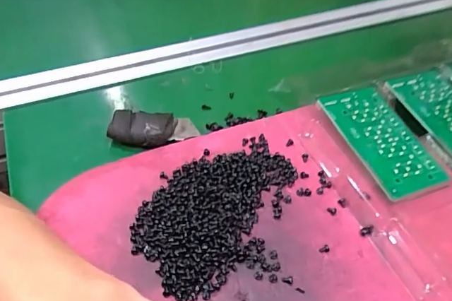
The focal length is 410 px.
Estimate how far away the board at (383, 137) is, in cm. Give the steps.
Edge pixels: (343, 92), (423, 191)
Physical size ≈ 10.1 cm
Apparent size = √((423 − 343)² + (191 − 92)²) = 127 px
Depth = focal length × physical size / apparent size = 410 × 10.1 / 127 = 32.6 cm
